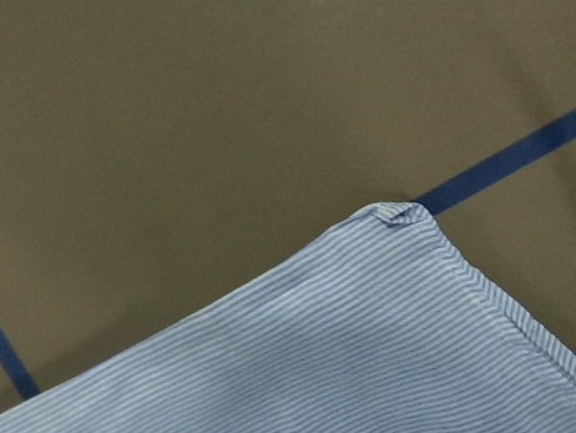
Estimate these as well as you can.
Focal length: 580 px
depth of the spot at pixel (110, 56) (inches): 9.5
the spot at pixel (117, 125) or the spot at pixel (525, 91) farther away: spot at pixel (117, 125)
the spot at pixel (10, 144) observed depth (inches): 10.0
